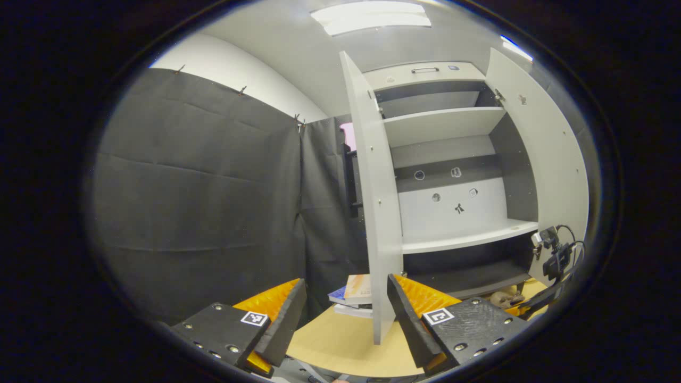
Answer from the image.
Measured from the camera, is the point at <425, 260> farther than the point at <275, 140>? No.
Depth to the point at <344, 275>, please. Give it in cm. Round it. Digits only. 104
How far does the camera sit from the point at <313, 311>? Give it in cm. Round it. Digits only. 105
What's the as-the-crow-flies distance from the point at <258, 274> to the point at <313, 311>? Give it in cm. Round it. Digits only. 68
